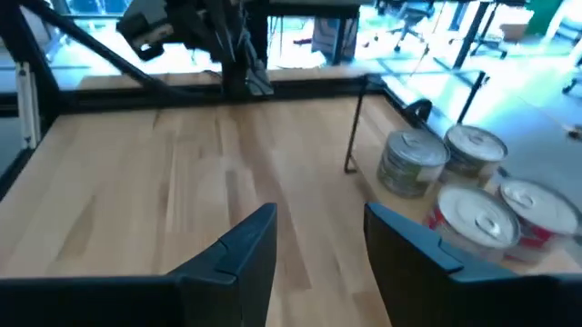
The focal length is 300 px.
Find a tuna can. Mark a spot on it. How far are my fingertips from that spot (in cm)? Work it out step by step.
Where the fingertips would meet: at (325, 214), depth ~ 10.9 cm
Tuna can: at (415, 154), depth ~ 39.1 cm
Forward = object depth - fingertip depth = 39.1 - 10.9 = 28.2 cm
Right of the fingertips ~ 14.6 cm
Down from the fingertips ~ -3.1 cm
Distance = sqrt(forward**2 + right**2 + down**2) = sqrt(28.2**2 + 14.6**2 + (-3.1)**2) = 31.9 cm
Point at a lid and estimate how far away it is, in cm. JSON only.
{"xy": [482, 219], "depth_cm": 31.7}
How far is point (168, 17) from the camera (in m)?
0.323
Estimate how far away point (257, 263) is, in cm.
7.3
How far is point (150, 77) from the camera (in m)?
0.597
